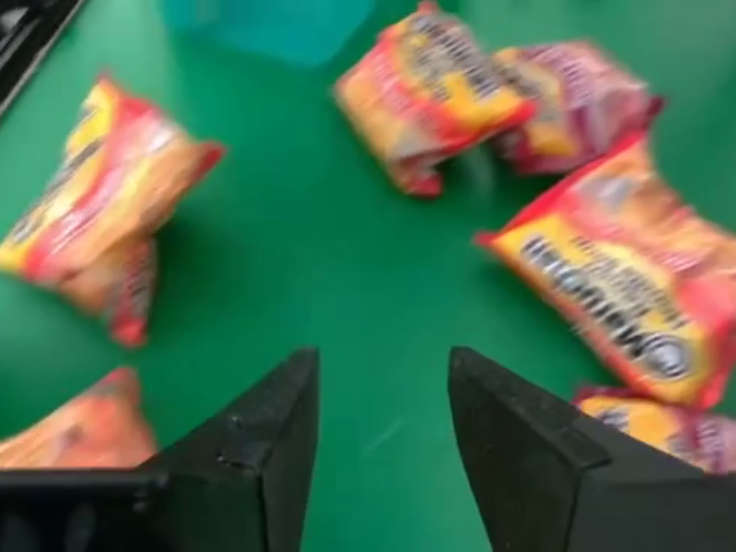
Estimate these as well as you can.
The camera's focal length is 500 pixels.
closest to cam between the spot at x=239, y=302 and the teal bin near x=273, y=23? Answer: The spot at x=239, y=302.
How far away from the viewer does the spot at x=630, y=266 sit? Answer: About 26.2 cm.
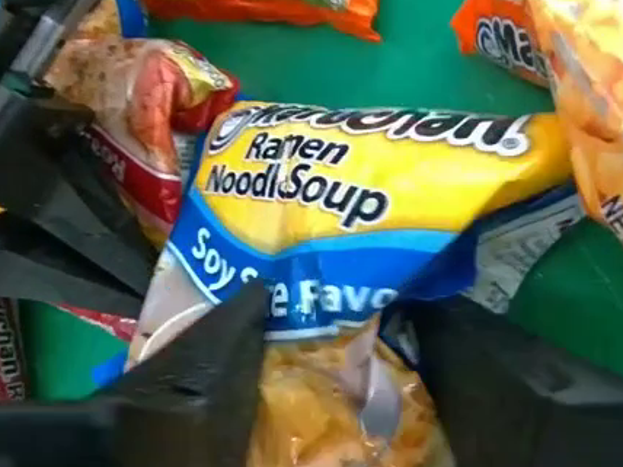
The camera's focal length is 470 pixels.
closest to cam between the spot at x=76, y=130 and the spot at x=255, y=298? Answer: The spot at x=255, y=298.
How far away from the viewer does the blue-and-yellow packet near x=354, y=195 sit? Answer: About 9.3 cm.
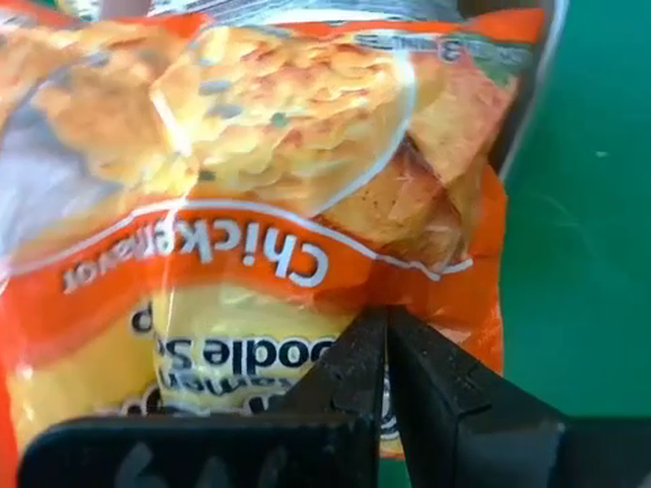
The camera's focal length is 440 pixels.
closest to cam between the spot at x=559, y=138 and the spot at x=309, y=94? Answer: The spot at x=309, y=94.
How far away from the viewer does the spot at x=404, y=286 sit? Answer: About 10.6 cm.
